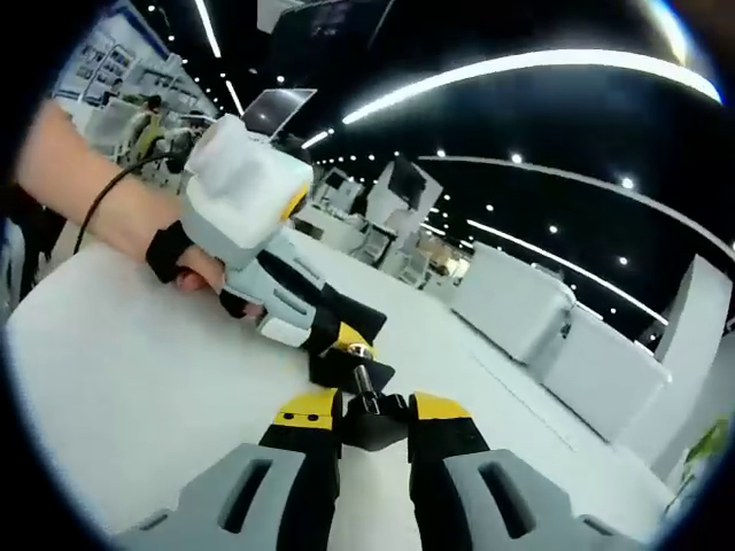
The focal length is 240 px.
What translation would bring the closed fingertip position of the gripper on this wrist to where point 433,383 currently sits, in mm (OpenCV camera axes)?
(49, 64, 118)

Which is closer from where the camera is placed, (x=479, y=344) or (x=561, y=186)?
(x=479, y=344)

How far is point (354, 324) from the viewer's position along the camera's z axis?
191 mm

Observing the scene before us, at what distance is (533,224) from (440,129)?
242.6 centimetres

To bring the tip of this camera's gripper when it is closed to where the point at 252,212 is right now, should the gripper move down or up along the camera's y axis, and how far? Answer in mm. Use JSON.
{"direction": "up", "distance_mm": 89}

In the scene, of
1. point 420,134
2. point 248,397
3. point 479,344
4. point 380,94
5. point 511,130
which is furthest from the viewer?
point 420,134

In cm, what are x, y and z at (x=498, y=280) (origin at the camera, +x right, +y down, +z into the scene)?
(39.9, 1.4, 73.8)

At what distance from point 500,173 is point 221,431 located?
13.809ft

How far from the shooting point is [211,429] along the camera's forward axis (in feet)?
0.236

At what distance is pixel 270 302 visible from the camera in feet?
0.456

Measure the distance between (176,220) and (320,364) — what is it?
0.448 feet

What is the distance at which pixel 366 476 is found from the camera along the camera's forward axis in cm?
9.5

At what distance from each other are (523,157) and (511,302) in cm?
296.7

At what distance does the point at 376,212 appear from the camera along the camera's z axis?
212.8 cm

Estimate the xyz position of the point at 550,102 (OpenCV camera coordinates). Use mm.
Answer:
(1683, -1704, 1448)

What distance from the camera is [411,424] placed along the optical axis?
8.5cm

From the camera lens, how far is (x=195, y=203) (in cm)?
10.1

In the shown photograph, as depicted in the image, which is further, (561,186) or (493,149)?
(493,149)

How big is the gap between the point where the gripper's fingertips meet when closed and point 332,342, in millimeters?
57

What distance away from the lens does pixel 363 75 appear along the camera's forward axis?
8.228 ft

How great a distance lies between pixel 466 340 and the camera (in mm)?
558

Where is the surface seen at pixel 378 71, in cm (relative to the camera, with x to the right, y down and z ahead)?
(-0.6, -268.4, 233.8)

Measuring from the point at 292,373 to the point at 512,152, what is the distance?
141.11 inches

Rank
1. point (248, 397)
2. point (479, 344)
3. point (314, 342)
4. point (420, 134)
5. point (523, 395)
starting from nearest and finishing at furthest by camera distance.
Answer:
point (248, 397) → point (314, 342) → point (523, 395) → point (479, 344) → point (420, 134)

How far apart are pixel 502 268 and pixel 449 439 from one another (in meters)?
0.778

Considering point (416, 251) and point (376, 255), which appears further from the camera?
point (416, 251)

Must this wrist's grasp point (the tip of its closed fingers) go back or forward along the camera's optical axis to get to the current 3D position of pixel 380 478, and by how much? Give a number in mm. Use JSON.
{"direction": "back", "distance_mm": 30}
